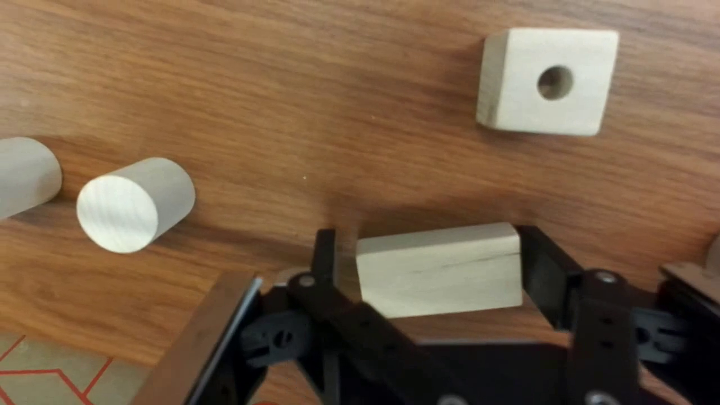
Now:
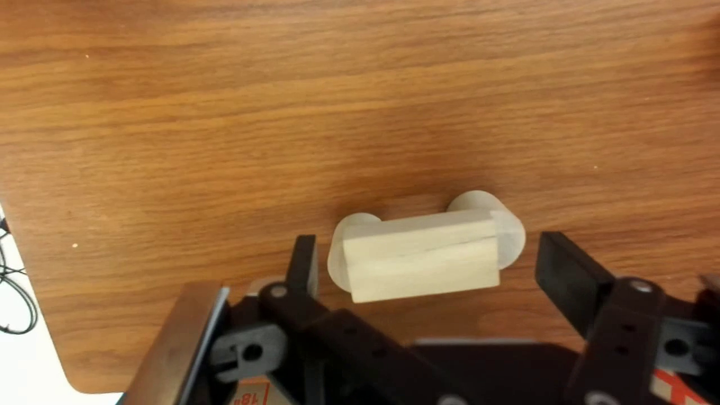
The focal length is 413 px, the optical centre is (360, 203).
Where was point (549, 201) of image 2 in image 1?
[248, 199]
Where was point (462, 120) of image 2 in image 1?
[161, 65]
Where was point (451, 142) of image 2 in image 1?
[146, 89]
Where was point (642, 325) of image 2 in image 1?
on the gripper
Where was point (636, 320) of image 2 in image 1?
on the gripper
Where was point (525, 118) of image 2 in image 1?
[234, 91]
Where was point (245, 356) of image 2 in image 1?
on the gripper
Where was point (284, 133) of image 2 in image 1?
out of view
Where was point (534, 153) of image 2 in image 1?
[238, 136]
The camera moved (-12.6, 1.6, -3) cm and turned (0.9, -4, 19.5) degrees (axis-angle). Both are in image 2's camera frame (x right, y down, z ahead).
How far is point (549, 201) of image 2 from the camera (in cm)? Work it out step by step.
In image 1: (248, 199)
Lens distortion: small
With the camera's turn undone = (248, 199) rotated by (-0.9, 4, -19.5) degrees = (284, 238)
Disparity in x = 284 - 549 = -265 px
Pixels from centre = 284 - 360 = -76 px
Depth = (focal length * move right - pixels from centre * move ahead) / disparity = (413 * (-12.6) - (-76) * (-3)) / (-265) = (-5203.8 - 228) / (-265) = -5431.8 / (-265) = 20.5 cm
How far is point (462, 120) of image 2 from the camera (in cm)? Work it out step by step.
In image 1: (161, 65)
Lens distortion: small
With the camera's turn undone = (161, 65) rotated by (-0.9, 4, -19.5) degrees = (164, 143)
Disparity in x = 164 - 462 = -298 px
Pixels from centre = 164 - 360 = -196 px
Depth = (focal length * move right - pixels from centre * move ahead) / disparity = (413 * (-12.6) - (-196) * (-3)) / (-298) = (-5203.8 - 588) / (-298) = -5791.8 / (-298) = 19.4 cm
